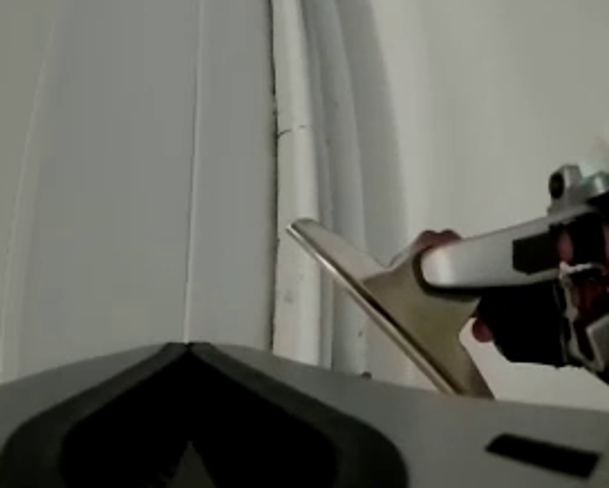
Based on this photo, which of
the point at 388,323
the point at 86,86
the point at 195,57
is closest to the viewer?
the point at 388,323

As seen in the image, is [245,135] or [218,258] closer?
[218,258]

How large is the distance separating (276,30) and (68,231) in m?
0.75

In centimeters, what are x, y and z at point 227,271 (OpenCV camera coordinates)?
(-14.7, 5.7, 65.4)

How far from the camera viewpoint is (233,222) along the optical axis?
0.67 metres

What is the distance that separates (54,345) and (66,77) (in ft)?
1.31

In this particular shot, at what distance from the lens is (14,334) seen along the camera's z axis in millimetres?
323

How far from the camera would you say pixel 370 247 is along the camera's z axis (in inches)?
41.04

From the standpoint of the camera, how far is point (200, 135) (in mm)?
601

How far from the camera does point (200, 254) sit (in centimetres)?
59.5

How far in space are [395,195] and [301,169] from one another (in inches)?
18.93

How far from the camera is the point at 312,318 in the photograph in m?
0.72

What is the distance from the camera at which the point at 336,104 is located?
970 mm

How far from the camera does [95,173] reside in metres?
0.42

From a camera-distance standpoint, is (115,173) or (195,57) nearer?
(115,173)

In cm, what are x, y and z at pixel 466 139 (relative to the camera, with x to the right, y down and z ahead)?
(51.6, -30.2, 104.4)

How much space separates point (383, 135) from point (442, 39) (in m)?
0.40

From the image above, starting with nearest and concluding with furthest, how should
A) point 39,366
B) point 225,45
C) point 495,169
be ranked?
1. point 39,366
2. point 225,45
3. point 495,169

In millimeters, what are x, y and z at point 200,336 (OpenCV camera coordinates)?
(-179, 173, 592)

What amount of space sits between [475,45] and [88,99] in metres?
1.18

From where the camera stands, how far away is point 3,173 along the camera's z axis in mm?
306

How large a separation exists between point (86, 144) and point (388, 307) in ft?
1.47

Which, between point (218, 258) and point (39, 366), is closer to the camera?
point (39, 366)
